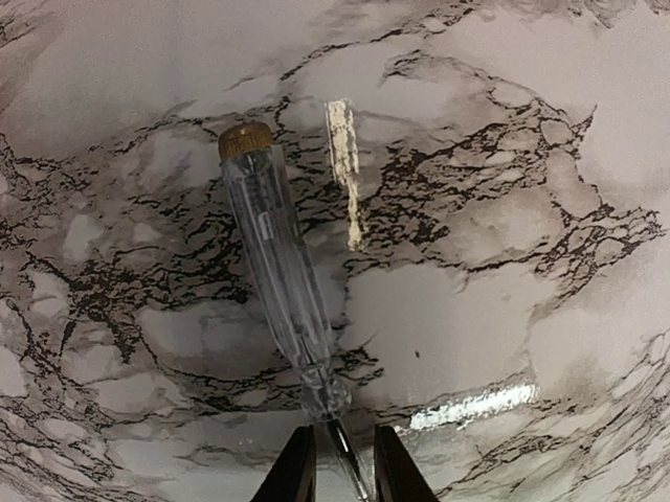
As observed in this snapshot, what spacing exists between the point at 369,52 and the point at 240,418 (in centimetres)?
10.9

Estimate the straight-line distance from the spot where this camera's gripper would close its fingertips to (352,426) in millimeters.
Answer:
5

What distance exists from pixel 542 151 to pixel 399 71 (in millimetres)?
48

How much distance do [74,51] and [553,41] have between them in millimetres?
153

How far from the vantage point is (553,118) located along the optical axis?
0.09 meters

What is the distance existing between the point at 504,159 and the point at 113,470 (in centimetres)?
16.4

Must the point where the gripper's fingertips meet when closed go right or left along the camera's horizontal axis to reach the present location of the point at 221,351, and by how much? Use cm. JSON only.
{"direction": "left", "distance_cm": 3.4}

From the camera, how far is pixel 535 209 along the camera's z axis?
0.09 metres

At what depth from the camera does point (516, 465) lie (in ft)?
0.34

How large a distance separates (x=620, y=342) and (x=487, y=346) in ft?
0.20

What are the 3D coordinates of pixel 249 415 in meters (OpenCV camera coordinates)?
(-0.027, 0.045, 0.093)

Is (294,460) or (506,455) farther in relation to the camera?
(506,455)

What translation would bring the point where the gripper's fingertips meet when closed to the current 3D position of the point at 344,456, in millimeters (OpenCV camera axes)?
(0, 8, 4)

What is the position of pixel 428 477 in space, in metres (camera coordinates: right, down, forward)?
(0.029, 0.073, 0.100)

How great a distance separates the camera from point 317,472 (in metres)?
0.10

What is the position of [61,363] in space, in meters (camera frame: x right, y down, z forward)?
(-0.092, 0.034, 0.087)

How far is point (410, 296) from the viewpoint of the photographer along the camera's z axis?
9.2cm

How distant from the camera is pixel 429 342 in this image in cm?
9.4

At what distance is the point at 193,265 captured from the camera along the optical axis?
87 mm

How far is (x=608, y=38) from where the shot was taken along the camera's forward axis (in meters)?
0.09

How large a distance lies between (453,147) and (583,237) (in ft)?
0.17

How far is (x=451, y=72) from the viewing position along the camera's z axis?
0.281ft

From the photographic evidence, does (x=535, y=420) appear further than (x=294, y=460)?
Yes

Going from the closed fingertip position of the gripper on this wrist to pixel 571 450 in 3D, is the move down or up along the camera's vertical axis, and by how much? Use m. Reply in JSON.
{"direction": "down", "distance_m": 0.023}
